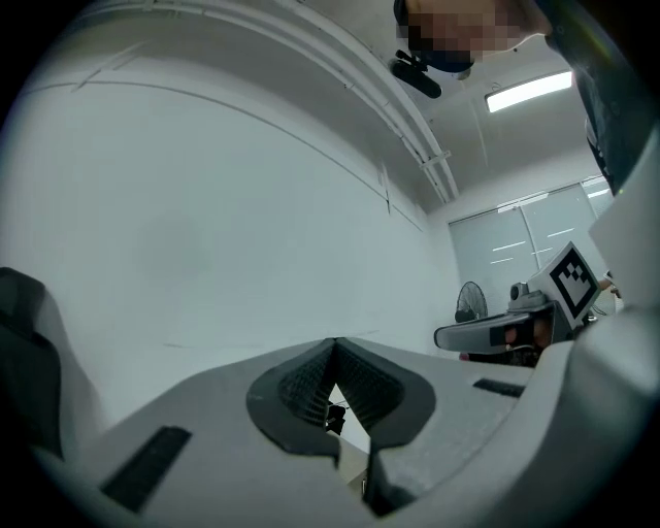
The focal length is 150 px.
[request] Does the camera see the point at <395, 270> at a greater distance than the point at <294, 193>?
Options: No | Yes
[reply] Yes
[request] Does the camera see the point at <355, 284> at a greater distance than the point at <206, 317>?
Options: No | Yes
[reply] Yes
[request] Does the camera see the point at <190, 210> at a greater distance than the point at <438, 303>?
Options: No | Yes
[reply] No
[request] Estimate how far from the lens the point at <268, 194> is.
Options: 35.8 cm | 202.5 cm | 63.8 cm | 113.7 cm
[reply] 63.8 cm
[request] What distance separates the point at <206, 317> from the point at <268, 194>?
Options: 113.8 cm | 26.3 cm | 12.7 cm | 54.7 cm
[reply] 54.7 cm
